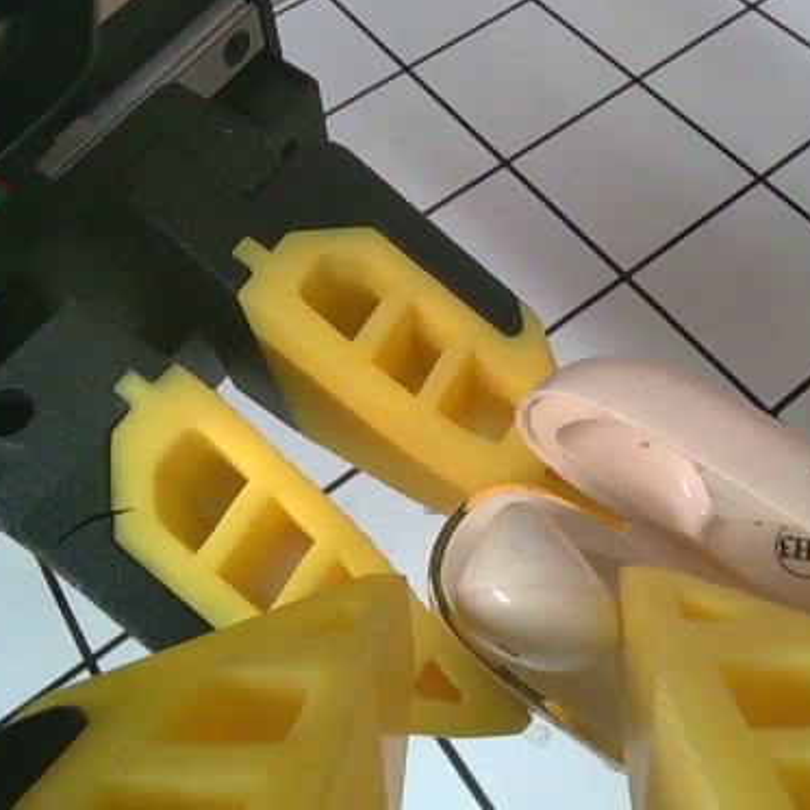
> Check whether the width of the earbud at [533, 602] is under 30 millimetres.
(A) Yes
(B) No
A
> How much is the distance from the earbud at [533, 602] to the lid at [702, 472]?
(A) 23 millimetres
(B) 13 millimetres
A
